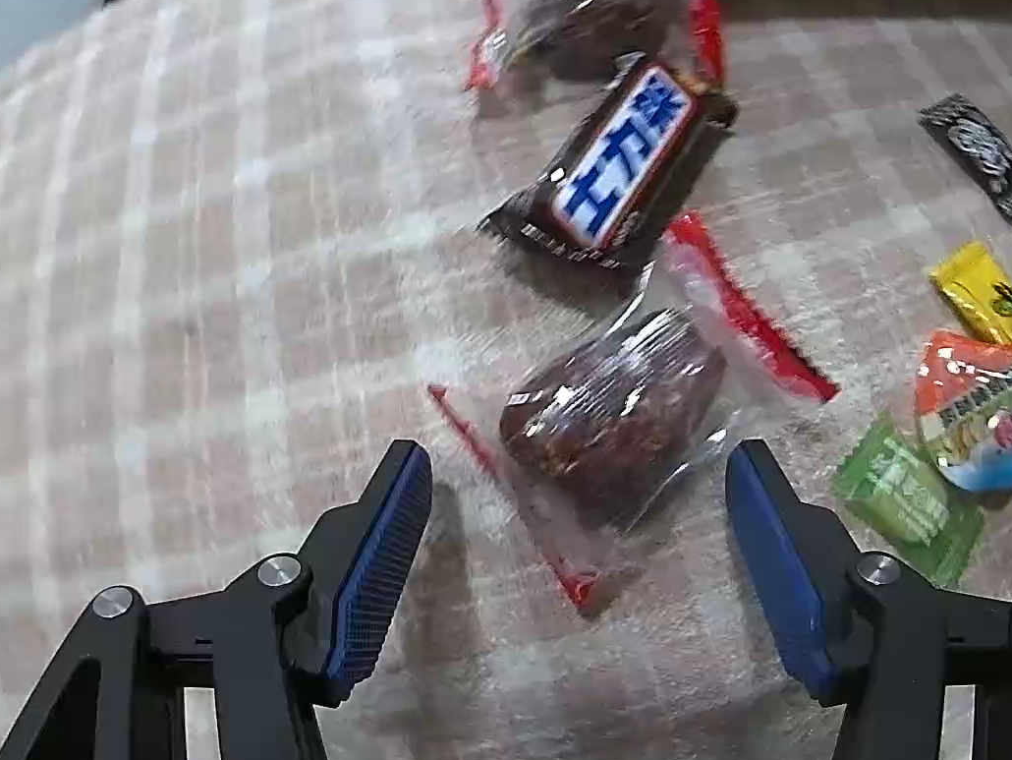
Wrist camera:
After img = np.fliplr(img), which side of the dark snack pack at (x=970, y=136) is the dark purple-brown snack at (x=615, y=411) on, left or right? right
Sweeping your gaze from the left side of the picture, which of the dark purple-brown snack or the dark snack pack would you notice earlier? the dark purple-brown snack
